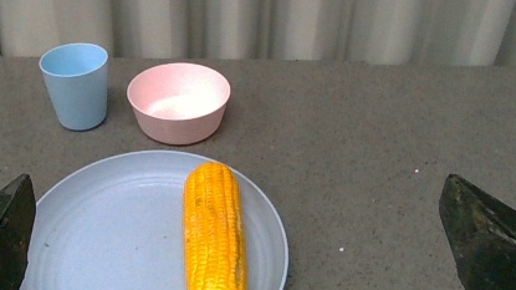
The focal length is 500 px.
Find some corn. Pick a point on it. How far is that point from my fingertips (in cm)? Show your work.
Where the fingertips would meet: at (225, 187), depth ≈ 10.0 cm
Corn: at (214, 247), depth ≈ 37.3 cm
Ahead = object depth - fingertip depth = 37.3 - 10.0 = 27.3 cm
Right of the fingertips ≈ 1.3 cm
Down from the fingertips ≈ 10.6 cm
Total distance = √(ahead² + right² + down²) = √(27.3² + 1.3² + 10.6²) = 29.3 cm
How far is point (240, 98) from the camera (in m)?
0.642
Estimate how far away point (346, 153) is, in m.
0.539
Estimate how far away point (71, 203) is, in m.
0.457
